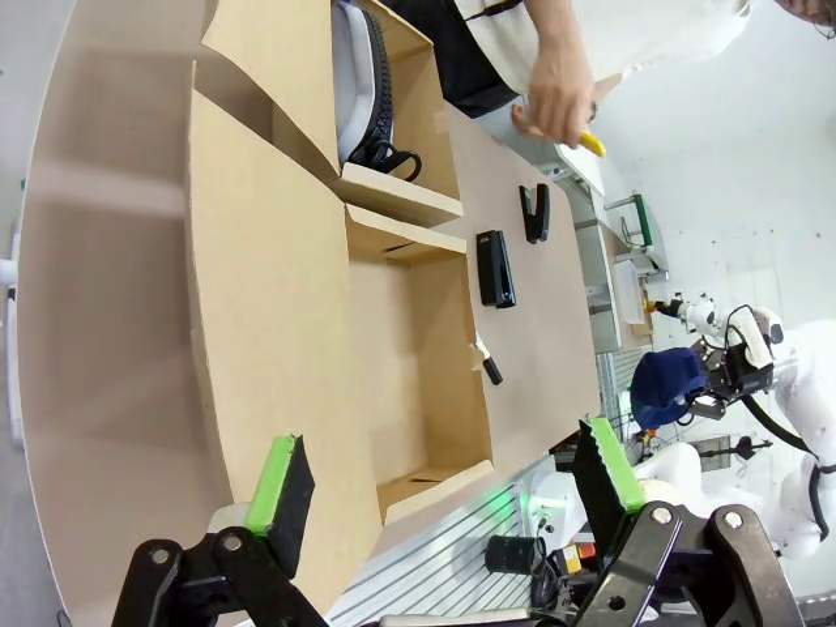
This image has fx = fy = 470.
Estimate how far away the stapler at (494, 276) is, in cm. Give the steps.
Physical size ≈ 12.0 cm
Opposite edges: (486, 231), (500, 307)
Apparent size = √((500 − 486)² + (307 − 231)²) = 77 px
Depth = focal length × physical size / apparent size = 470 × 12.0 / 77 = 73.2 cm
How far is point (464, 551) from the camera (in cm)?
79.8
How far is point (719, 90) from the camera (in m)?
2.166
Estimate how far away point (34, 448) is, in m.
0.210
